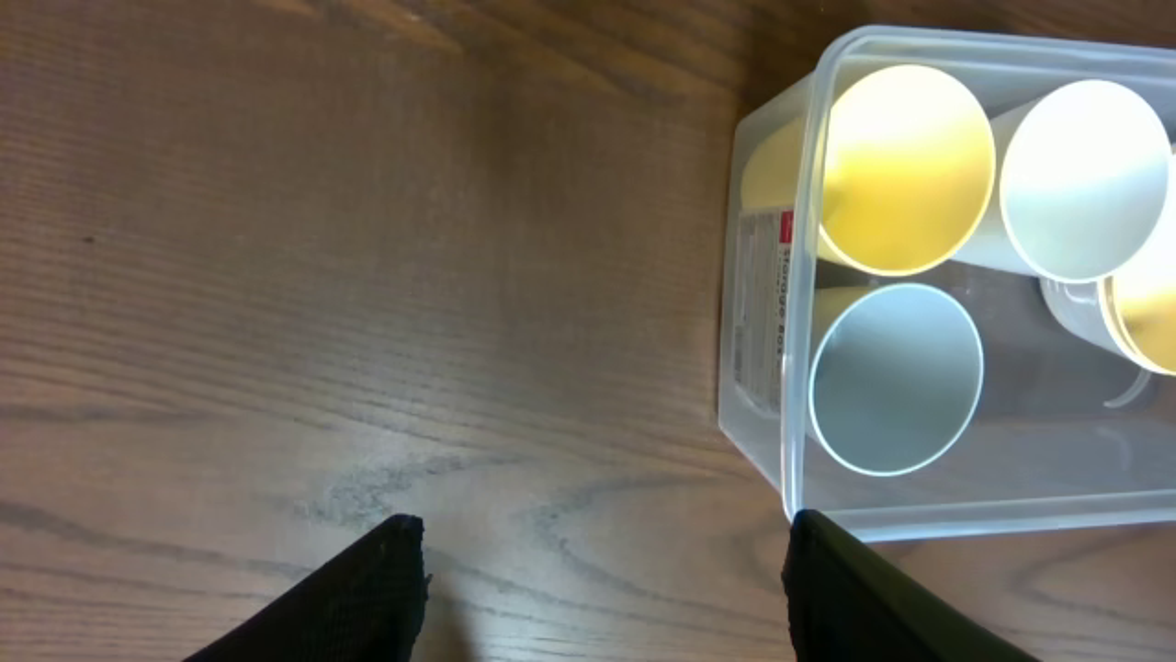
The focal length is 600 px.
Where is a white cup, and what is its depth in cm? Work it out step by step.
Location: (1075, 203)
Edges: (1045, 277), (1101, 81)
Apparent size = √((1101 - 1045)² + (277 - 81)²) = 204 px
Real size ≈ 7.6 cm
Distance from the camera = focal length · real size / apparent size = 600 · 7.6 / 204 = 22.4 cm
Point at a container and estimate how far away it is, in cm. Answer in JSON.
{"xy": [1059, 462], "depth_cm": 36.5}
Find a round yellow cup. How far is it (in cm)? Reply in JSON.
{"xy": [908, 153], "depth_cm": 25.3}
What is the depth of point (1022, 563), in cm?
37.3
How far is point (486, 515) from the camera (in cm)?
30.1
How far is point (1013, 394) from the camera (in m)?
0.350
